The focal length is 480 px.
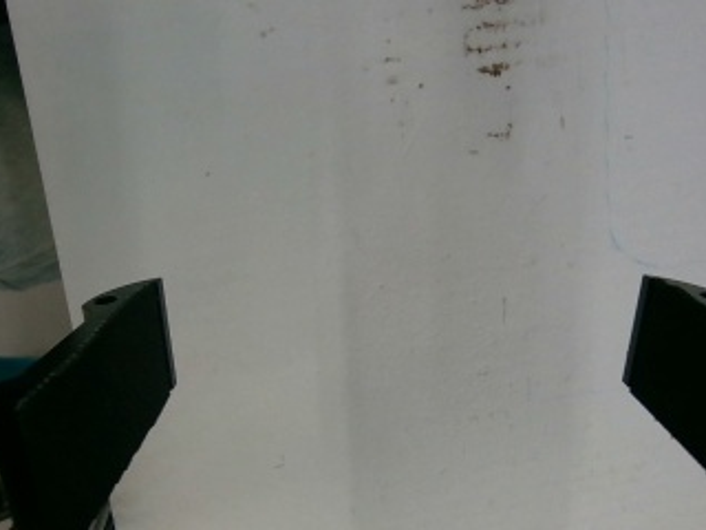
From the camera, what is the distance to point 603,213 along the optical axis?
0.272m

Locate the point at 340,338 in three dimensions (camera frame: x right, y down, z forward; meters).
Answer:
(-0.007, 0.042, 0.271)

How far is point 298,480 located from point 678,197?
27.3cm

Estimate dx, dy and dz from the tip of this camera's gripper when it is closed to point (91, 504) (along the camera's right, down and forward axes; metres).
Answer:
(-0.046, 0.029, -0.042)

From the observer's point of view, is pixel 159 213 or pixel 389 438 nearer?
pixel 159 213

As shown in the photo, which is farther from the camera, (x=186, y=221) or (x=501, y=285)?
(x=501, y=285)

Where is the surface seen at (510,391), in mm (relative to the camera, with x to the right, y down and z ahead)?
(93, 75, 284)

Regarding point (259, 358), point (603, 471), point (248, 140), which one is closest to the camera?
point (248, 140)

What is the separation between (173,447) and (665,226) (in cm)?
30.9

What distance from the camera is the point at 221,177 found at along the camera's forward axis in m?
0.251

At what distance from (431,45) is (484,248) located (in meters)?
0.111

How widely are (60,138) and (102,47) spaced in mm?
50

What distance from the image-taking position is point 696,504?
307 millimetres

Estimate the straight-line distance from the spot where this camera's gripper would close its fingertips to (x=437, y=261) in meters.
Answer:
0.161

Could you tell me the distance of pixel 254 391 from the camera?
27.1 cm

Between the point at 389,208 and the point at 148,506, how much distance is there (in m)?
0.222

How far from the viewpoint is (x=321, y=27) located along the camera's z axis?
0.242m

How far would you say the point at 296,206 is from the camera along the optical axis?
256 millimetres

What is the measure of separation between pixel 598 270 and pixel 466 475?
0.475 feet

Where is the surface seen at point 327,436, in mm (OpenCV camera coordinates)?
(-15, 100, 279)

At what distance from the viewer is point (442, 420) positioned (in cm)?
28.3

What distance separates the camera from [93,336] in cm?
7.3

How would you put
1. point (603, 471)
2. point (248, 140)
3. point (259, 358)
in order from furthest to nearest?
point (603, 471), point (259, 358), point (248, 140)

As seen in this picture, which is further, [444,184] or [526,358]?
[526,358]

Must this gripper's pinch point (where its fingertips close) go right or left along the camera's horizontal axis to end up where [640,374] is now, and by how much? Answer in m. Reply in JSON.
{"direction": "right", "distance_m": 0.050}

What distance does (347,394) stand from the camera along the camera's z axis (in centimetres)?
27.6

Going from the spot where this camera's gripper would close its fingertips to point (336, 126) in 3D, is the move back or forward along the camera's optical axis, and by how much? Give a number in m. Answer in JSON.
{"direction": "forward", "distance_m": 0.138}
